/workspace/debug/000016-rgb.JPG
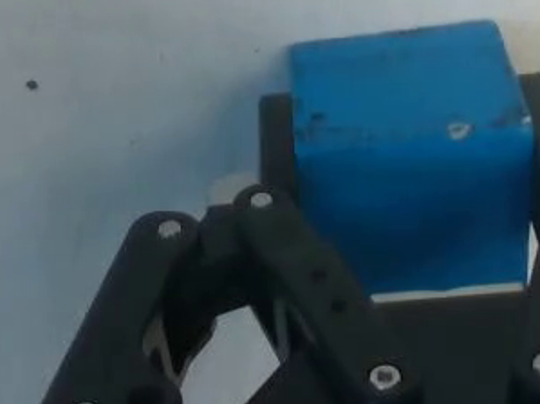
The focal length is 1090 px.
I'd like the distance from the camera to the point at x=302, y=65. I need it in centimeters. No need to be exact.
26 cm.

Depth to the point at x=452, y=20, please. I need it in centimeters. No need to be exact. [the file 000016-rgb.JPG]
27 cm.

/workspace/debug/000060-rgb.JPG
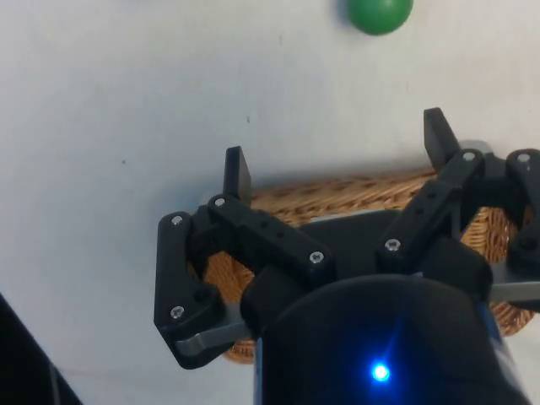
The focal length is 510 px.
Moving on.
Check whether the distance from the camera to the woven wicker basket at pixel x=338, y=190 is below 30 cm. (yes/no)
No.

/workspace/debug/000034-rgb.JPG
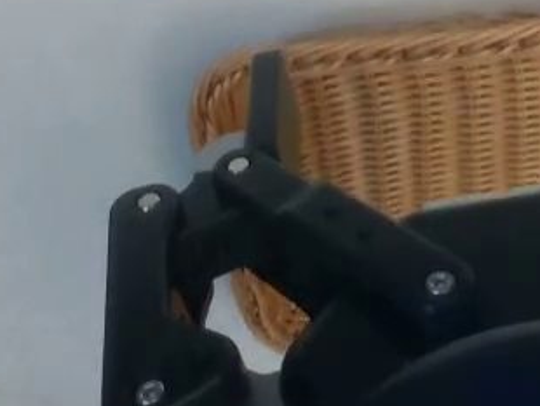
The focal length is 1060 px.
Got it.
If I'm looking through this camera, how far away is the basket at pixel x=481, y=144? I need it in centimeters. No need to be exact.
54 cm.

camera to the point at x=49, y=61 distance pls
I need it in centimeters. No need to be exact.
55 cm.

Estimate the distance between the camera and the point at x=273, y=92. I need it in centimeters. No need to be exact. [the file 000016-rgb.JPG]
28 cm.

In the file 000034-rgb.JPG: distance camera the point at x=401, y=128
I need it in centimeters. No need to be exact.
54 cm.

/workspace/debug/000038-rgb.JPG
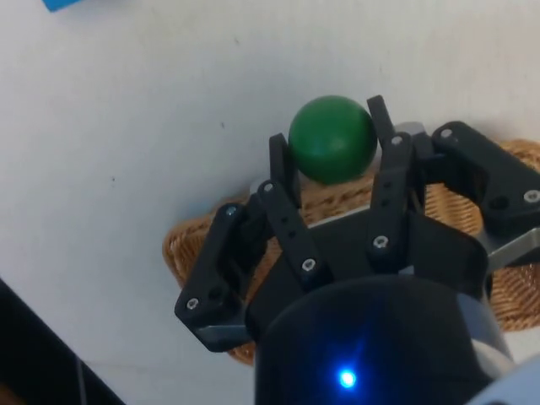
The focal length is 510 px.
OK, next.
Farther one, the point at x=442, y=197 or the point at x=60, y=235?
The point at x=60, y=235.

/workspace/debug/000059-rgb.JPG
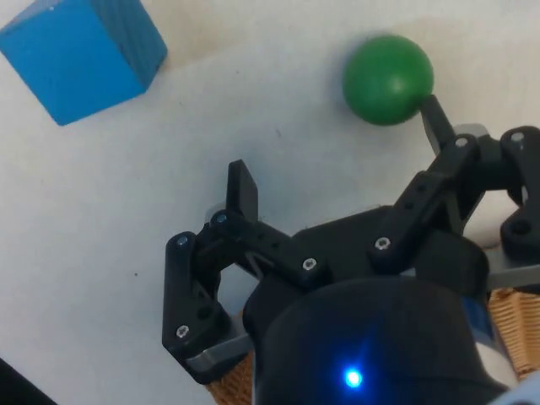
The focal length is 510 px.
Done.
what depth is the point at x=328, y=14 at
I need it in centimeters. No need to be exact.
25 cm.

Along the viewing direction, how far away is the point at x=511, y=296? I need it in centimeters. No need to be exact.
37 cm.

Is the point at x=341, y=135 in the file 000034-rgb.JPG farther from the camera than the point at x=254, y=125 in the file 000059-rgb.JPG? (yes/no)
Yes.

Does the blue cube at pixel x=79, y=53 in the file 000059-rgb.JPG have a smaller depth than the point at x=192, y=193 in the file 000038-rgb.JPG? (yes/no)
Yes.

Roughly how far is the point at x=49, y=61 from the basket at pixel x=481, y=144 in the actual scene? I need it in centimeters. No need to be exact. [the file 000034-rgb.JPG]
22 cm.

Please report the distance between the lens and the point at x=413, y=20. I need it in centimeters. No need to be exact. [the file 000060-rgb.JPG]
36 cm.

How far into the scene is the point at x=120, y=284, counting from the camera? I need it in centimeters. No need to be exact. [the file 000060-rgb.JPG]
53 cm.

